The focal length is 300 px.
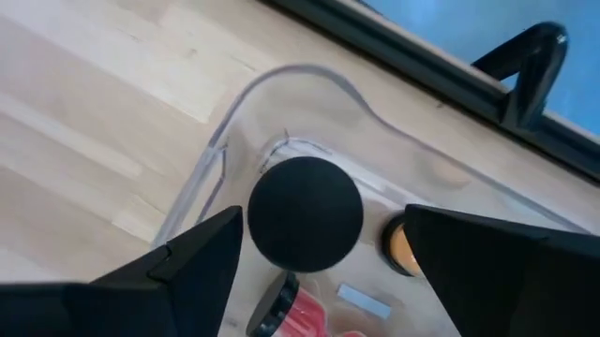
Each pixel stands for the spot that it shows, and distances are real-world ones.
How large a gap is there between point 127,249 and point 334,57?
0.203 metres

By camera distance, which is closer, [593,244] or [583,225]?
[593,244]

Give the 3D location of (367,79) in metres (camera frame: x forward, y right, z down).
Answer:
(0.227, 0.051, -0.066)

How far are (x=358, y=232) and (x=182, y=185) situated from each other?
0.480 ft

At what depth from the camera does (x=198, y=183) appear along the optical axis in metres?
0.217

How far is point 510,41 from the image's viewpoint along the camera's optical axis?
0.775 feet

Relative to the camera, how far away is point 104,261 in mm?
211

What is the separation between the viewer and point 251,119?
0.221 m

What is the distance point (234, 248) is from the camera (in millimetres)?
96

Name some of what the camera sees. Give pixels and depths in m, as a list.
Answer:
- black-topped cylinder [305,212]: 0.116 m

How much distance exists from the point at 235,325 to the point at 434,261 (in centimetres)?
17.4

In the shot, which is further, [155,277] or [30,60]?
[30,60]

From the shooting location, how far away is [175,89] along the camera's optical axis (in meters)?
0.219

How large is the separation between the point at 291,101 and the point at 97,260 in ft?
0.583

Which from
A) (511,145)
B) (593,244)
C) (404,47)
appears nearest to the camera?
(593,244)

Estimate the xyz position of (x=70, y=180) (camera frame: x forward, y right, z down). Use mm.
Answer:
(212, -161, 9)

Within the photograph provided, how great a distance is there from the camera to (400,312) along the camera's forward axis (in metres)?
0.222

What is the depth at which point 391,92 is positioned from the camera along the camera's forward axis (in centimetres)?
22.8
